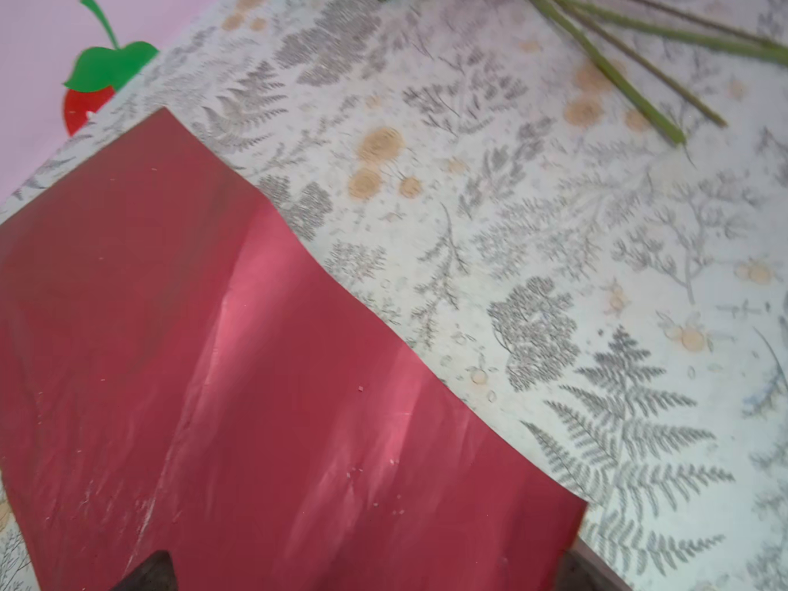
lateral delta fingertips to the dark red glossy wrapping paper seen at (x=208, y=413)
(in centimeters) Roughly is fine.
Answer: Left 11 cm
I need the approach-axis distance from the fingertips to the dark red glossy wrapping paper. (in centimeters) Roughly is fine.
Answer: 16 cm
